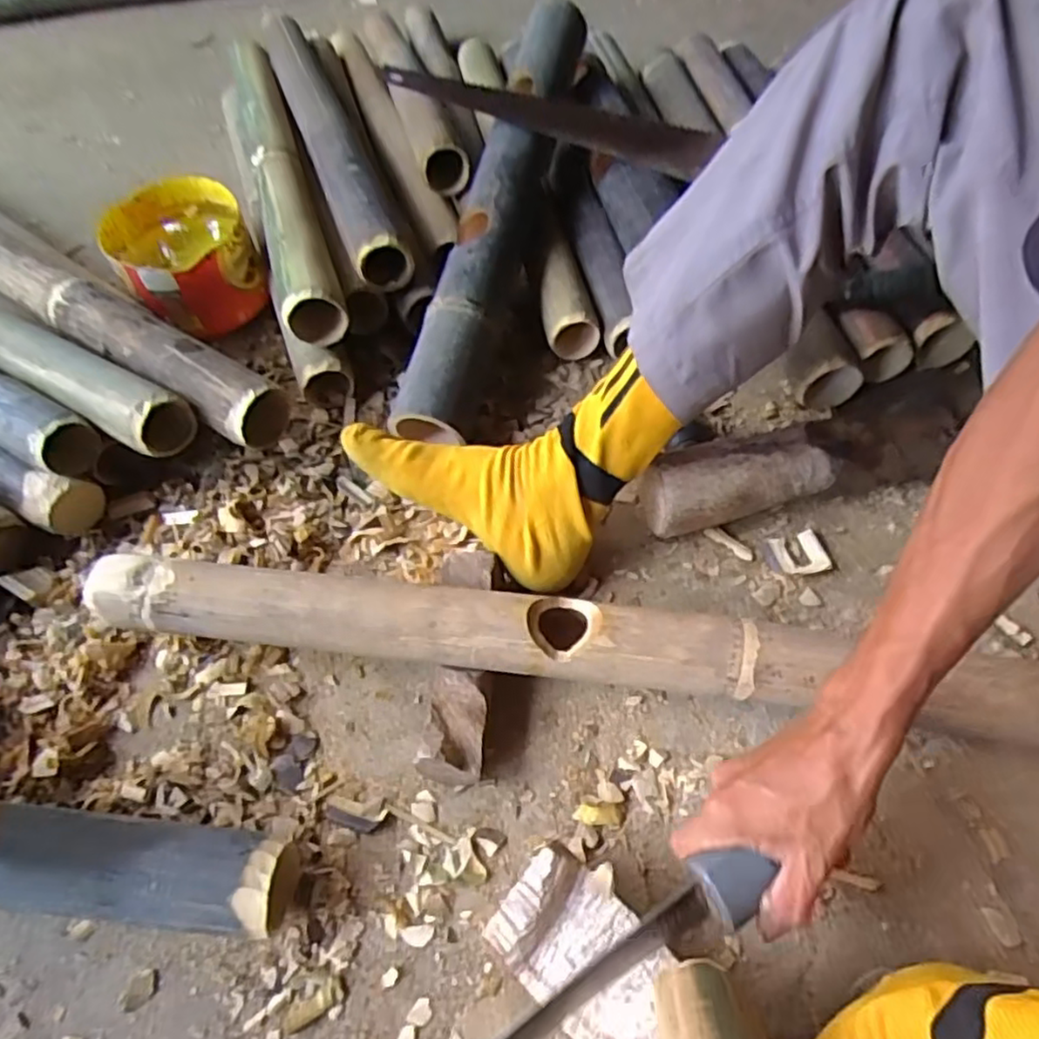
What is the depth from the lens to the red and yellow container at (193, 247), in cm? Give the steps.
Edge pixels: (146, 185), (232, 332)
Physical span across the line of sight: about 18.8 cm
Span in pixels = sqrt((232 - 146)^2 + (332 - 185)^2) = 170 px
Focal length: about 700 px
Distance = focal length * physical span / span in pixels = 700 * 18.8 / 170 = 77.4 cm
